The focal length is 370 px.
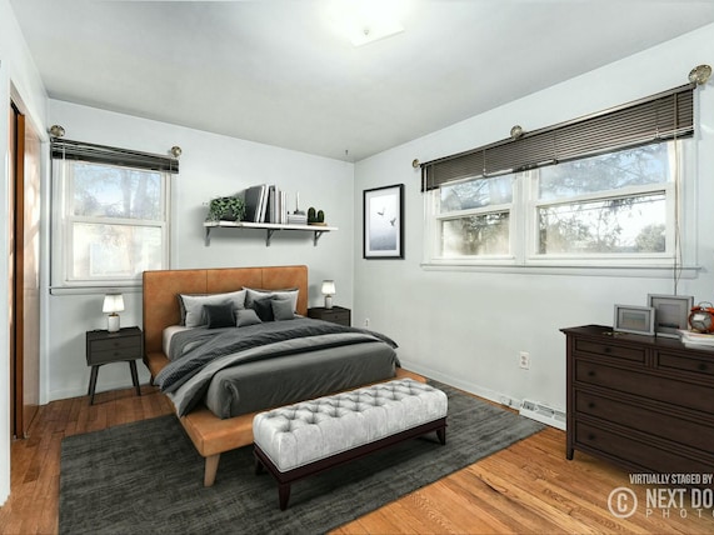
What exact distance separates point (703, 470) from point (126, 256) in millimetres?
4519

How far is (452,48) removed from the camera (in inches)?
96.0

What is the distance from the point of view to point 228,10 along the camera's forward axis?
2067 mm

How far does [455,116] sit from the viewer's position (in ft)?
11.9

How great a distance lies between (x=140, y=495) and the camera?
200cm

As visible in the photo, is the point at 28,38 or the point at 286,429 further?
the point at 28,38

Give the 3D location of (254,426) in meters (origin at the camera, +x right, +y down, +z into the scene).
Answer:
(-0.57, 0.88, 2.07)

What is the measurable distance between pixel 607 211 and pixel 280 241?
3.37 metres

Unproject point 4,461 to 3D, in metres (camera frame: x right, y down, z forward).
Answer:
(-1.83, 1.01, 1.91)

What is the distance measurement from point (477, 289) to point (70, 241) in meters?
3.82

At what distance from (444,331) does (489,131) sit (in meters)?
2.01

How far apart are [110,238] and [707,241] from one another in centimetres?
467

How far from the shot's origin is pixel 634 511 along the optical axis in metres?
1.95

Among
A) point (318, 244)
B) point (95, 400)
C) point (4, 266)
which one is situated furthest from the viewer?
point (318, 244)

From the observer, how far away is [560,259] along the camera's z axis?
9.85 feet

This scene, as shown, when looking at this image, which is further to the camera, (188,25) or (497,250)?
(497,250)

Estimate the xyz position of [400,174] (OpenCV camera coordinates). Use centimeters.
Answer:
(52, -112, 452)

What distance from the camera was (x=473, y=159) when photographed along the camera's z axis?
3.64 meters

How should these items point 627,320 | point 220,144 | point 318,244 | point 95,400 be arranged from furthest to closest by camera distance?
point 318,244 → point 220,144 → point 95,400 → point 627,320

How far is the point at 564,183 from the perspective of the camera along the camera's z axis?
3.04 meters

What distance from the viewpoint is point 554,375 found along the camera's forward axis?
9.83ft

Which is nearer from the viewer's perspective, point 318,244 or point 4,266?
point 4,266

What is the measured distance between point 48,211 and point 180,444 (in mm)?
2381
